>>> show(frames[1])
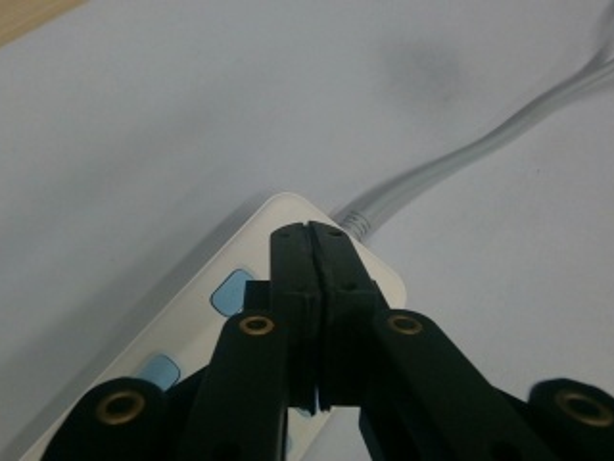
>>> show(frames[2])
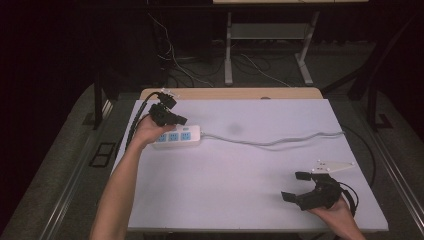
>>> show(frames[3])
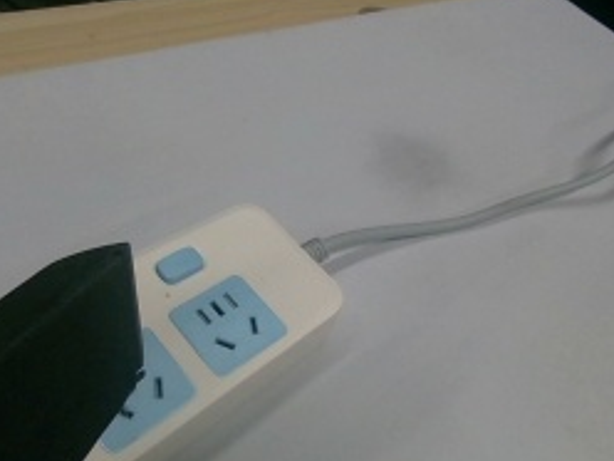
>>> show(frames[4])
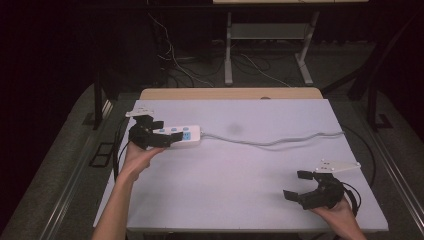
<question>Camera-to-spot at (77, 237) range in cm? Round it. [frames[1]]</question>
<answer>18</answer>
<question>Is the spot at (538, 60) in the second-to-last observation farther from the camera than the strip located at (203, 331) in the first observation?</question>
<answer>Yes</answer>
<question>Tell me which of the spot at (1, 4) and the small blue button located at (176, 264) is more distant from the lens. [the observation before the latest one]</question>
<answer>spot at (1, 4)</answer>
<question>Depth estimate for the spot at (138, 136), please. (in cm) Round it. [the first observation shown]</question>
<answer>20</answer>
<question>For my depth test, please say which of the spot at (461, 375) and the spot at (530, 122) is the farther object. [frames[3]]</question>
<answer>spot at (530, 122)</answer>
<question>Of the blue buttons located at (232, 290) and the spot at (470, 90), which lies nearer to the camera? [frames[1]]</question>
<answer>blue buttons located at (232, 290)</answer>
